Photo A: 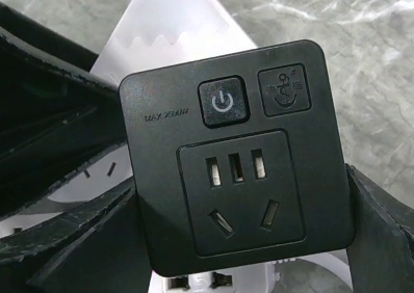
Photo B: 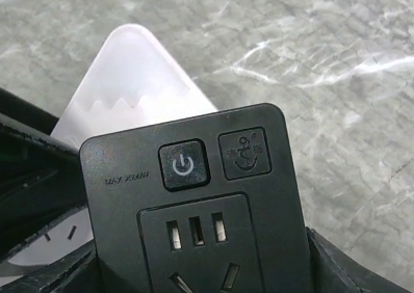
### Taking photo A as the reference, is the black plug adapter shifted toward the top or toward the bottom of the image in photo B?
toward the bottom

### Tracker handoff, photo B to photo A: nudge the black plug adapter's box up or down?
up

